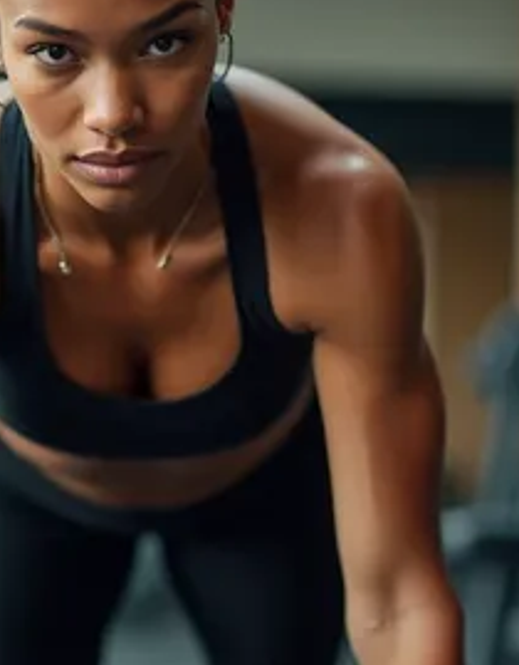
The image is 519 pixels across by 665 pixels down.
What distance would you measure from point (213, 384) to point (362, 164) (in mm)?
222

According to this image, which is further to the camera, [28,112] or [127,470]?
[127,470]

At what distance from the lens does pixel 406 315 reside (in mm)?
1612

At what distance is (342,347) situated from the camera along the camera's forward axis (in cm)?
162

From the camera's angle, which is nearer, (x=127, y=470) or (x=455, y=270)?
(x=127, y=470)

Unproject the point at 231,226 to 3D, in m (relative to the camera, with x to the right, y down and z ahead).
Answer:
(-0.02, -0.08, 1.64)

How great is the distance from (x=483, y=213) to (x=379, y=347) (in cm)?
1414

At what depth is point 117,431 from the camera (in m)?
1.74

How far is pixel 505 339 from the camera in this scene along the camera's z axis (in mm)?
5818

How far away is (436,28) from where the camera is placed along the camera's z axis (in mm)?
9766

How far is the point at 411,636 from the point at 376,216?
33 cm

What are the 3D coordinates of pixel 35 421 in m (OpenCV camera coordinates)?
(-0.19, 0.08, 1.77)

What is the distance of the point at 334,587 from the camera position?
196cm

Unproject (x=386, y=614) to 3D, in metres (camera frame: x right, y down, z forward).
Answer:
(0.10, 0.23, 1.66)

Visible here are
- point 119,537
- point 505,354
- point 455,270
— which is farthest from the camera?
point 455,270

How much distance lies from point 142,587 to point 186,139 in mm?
5919

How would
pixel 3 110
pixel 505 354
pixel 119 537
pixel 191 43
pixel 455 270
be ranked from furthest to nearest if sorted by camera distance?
1. pixel 455 270
2. pixel 505 354
3. pixel 119 537
4. pixel 3 110
5. pixel 191 43

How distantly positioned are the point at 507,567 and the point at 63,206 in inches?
118

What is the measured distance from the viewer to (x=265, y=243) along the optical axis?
64.1 inches

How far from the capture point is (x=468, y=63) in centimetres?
980

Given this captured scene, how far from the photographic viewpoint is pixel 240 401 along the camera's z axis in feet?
5.68

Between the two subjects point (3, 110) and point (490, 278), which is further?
point (490, 278)

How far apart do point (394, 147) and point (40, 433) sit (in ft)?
31.4
